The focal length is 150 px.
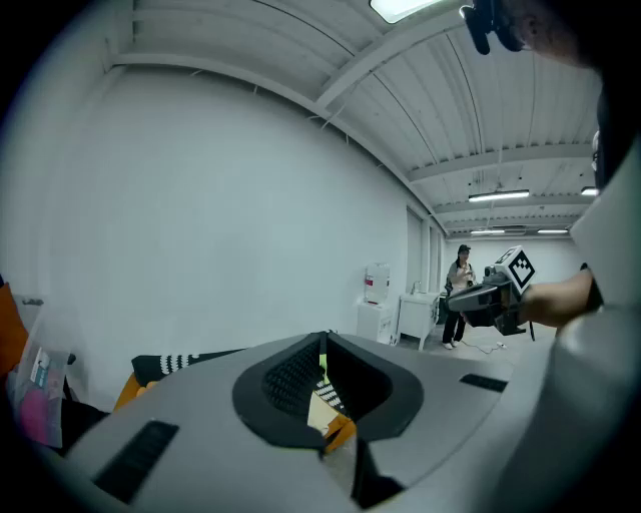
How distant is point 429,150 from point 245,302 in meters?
3.019

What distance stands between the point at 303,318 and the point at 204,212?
1076 mm

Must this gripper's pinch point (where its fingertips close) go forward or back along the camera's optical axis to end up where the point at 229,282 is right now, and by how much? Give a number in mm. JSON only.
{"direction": "forward", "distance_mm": 777}

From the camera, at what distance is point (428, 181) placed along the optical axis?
2572 millimetres

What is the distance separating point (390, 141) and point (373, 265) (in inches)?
70.48

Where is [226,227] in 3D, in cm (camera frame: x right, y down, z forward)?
(-61.1, -19.1, 88.1)

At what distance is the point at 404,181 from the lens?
7.860 ft

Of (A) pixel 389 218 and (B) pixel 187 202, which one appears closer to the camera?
(B) pixel 187 202

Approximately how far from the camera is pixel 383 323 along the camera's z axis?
147.5 centimetres

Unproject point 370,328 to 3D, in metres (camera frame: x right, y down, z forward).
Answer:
(0.538, 0.779, 1.526)

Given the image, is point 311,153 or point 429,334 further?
point 429,334

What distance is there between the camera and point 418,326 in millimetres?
2049

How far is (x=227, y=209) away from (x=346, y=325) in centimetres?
151.6

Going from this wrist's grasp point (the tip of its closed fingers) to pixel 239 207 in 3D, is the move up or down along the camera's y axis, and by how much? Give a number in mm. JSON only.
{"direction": "up", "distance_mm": 390}

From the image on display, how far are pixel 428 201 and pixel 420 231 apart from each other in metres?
0.840

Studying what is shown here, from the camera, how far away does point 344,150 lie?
1.597 m

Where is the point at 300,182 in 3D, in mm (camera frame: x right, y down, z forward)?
(-174, -650, 1232)

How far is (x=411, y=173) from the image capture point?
2.360 meters

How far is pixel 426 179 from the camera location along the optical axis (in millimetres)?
2220

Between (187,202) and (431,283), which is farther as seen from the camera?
(431,283)

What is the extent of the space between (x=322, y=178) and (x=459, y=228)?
6192 millimetres

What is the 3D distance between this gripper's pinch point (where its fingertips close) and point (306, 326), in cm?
125.4

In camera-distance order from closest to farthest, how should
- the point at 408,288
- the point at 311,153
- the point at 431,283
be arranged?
the point at 311,153
the point at 408,288
the point at 431,283

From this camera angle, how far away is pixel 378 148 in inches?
68.41

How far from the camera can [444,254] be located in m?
5.347

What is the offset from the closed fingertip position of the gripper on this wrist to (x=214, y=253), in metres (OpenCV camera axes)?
(-0.673, -0.074, 0.725)

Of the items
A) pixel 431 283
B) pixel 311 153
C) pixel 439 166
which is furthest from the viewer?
pixel 431 283
